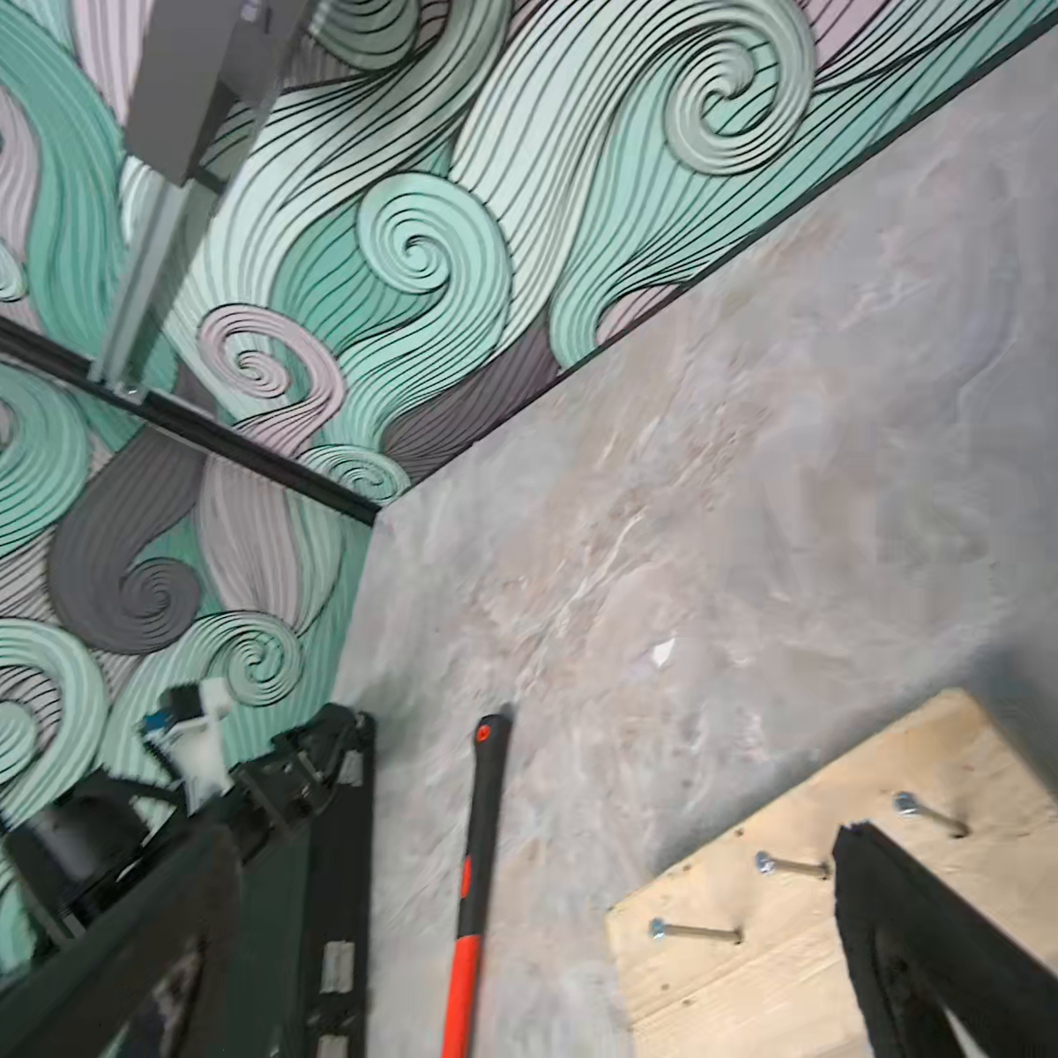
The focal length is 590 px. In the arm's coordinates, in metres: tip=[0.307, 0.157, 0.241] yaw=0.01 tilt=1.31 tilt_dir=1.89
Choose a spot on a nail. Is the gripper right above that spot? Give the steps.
Nail: at (906, 802)
Where the gripper would land: (1015, 981)
Offset right in the picture: about -0.001 m
Offset up in the picture: about 0.049 m
Picture right, in the arm's axes = (cos(yaw), sin(yaw)) = (cos(0.01), sin(0.01)) = (1.000, 0.010)
Picture up, in the arm's axes = (-sin(yaw), cos(yaw)) = (-0.010, 1.000)
Move = offset right * picture right + offset up * picture up = -0.001 * (1.000, 0.010) + 0.049 * (-0.010, 1.000) = (-0.001, 0.049) m
New position = tip + move = (0.307, 0.157) + (-0.001, 0.049) = (0.306, 0.206) m
Length of the move = sqrt((-0.001)^2 + 0.049^2) = 0.049 m
Lined up (within 0.02 m)? 0.049 >= 0.02, so no
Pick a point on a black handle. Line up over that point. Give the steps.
Black handle: at (488, 736)
Where the gripper would land: (1015, 981)
Offset right in the picture: about -0.288 m
Offset up in the picture: about 0.165 m
Picture right, in the arm's axes = (cos(yaw), sin(yaw)) = (cos(0.01), sin(0.01)) = (1.000, 0.010)
Picture up, in the arm's axes = (-sin(yaw), cos(yaw)) = (-0.010, 1.000)
Move = offset right * picture right + offset up * picture up = -0.288 * (1.000, 0.010) + 0.165 * (-0.010, 1.000) = (-0.290, 0.162) m
New position = tip + move = (0.307, 0.157) + (-0.290, 0.162) = (0.017, 0.319) m
Length of the move = sqrt((-0.290)^2 + 0.162^2) = 0.332 m
Lined up before the move (within 0.02 m)? 0.332 >= 0.02, so no
